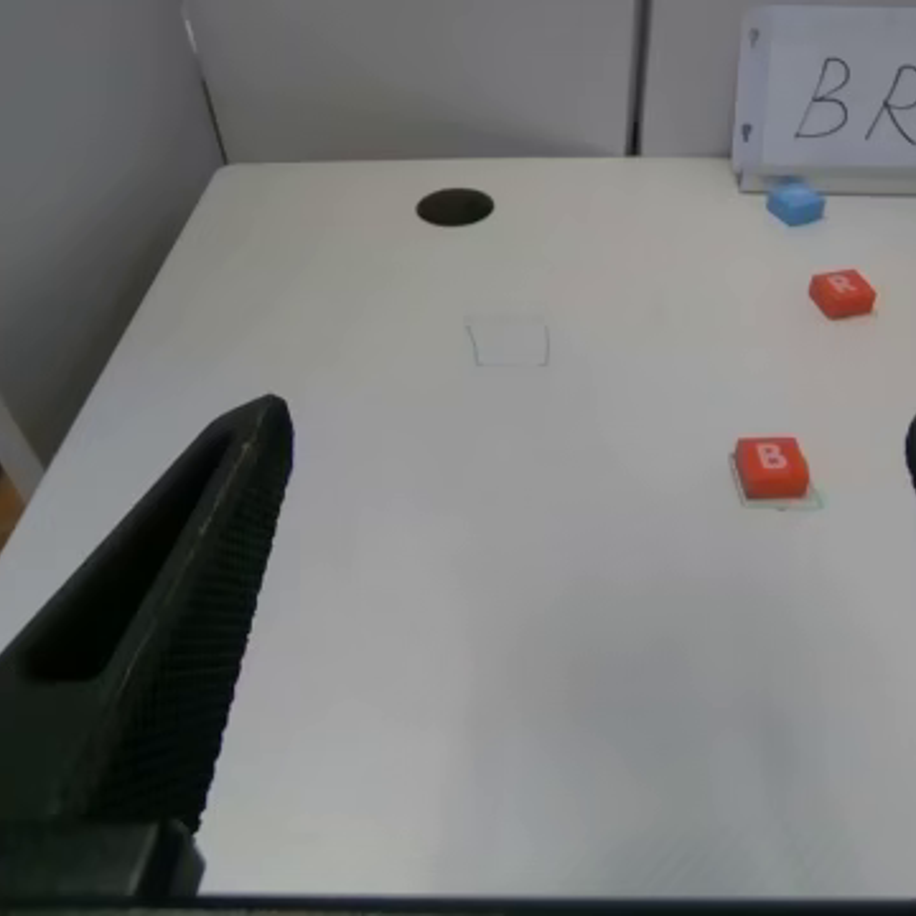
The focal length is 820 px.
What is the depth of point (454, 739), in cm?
32.2
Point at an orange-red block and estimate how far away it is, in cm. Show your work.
Location: (774, 471)
Endpoints: (736, 468), (807, 468)
Size in pixels = 807 − 736 = 71 px
Physical size ≈ 3.4 cm
Distance = focal length × physical size ÷ size in pixels = 820 × 3.4 ÷ 71 = 39.3 cm
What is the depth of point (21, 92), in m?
0.518
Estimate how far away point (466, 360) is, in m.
0.491
